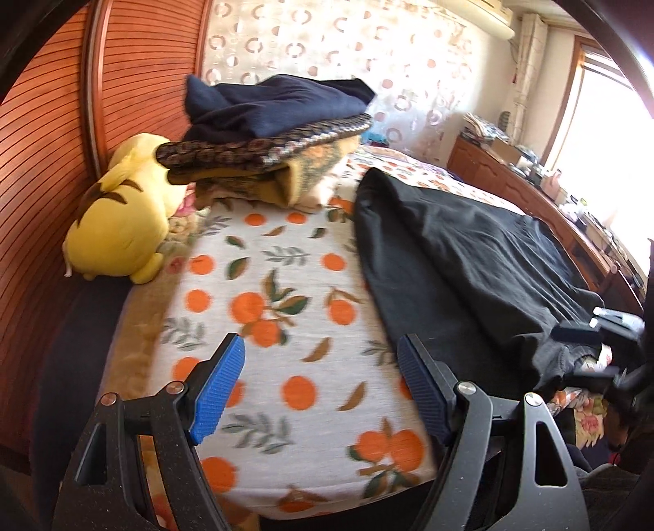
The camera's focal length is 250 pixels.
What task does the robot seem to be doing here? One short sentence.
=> It seems to be folding clothes on a bed and stacking them.
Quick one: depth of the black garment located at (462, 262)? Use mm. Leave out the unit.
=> 229
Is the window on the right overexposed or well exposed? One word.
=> Overexposed
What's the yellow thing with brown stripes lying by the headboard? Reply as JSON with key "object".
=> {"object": "plush toy"}
